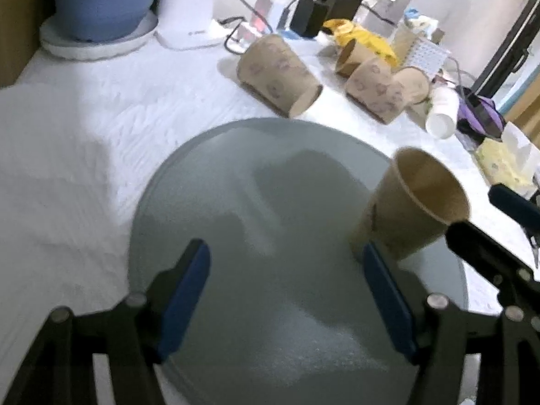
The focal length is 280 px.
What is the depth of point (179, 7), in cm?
33.0
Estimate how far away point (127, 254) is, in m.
0.159
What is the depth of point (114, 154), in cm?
20.1
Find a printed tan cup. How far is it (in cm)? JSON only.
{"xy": [269, 67], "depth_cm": 28.6}
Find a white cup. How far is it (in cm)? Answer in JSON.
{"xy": [442, 100], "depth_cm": 40.9}
